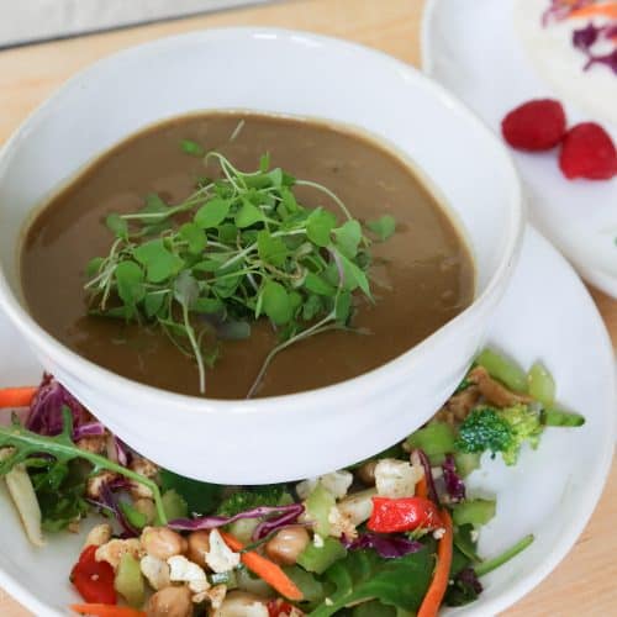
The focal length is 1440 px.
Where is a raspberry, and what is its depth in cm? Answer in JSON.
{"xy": [534, 125], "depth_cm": 49.8}
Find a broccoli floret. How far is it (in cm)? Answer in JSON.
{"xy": [500, 431], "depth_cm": 36.7}
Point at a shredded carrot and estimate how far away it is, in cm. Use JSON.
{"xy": [264, 569], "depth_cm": 34.5}
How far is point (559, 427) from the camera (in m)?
0.37
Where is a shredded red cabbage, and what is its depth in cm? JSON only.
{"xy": [232, 518], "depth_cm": 35.3}
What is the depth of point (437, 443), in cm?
36.9
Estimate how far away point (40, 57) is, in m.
0.53
